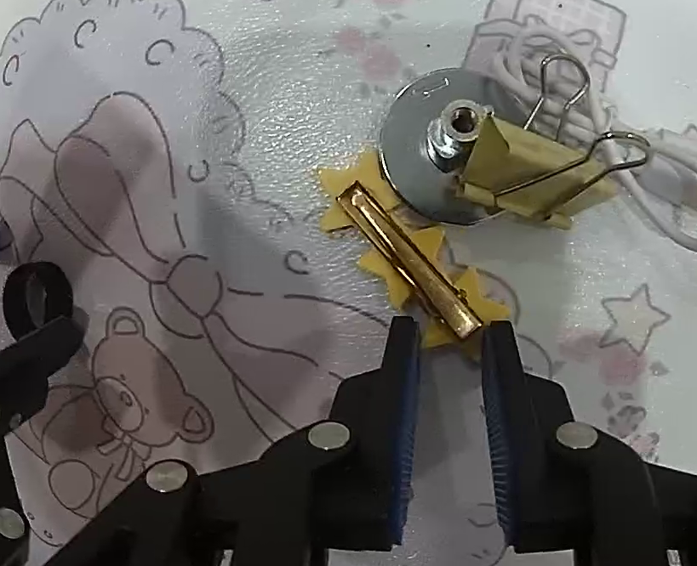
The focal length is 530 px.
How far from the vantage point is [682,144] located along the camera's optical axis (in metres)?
0.11

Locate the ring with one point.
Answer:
[37, 292]

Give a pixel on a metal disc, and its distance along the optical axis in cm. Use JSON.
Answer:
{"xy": [419, 155], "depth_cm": 12.3}

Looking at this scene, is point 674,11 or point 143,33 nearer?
point 674,11

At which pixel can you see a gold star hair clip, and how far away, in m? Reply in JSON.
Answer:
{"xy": [406, 258], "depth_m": 0.124}

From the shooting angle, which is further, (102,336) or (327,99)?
(102,336)

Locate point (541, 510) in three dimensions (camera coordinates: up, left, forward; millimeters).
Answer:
(-35, -27, 70)

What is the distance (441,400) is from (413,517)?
0.04m

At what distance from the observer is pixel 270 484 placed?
0.249 ft

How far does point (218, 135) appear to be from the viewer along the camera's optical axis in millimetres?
132

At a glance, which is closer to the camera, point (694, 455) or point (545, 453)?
point (545, 453)

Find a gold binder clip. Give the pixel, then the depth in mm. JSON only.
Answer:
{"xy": [526, 166], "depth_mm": 100}

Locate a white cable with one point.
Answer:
[686,189]

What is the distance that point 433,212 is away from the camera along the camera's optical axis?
124mm

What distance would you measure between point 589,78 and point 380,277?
2.88 inches

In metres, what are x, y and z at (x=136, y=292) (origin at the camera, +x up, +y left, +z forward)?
(-0.004, 0.061, 0.142)

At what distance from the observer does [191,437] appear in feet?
0.48

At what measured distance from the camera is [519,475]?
0.250ft

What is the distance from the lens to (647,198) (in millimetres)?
110

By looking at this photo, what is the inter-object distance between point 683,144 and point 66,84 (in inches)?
7.10

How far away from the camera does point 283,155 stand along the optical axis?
0.426 feet

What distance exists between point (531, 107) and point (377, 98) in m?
0.04
